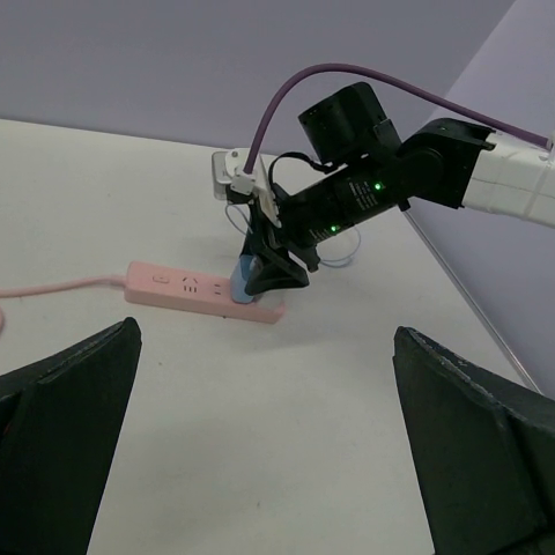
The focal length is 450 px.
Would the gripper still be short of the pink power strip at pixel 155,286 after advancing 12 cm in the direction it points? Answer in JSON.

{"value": true}

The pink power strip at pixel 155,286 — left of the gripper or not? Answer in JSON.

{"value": true}

